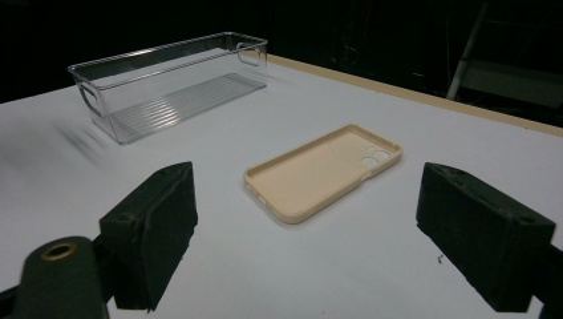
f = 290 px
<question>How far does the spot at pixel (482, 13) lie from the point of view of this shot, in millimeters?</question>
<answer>Approximately 1300 millimeters.</answer>
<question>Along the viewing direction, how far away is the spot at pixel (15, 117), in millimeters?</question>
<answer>Approximately 395 millimeters.</answer>
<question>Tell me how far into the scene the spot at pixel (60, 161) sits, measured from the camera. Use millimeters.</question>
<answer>Approximately 314 millimeters.</answer>
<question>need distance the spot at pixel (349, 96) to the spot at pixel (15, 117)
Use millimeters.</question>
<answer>Approximately 480 millimeters.</answer>
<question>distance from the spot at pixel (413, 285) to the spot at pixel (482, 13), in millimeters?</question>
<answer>Approximately 1564 millimeters.</answer>
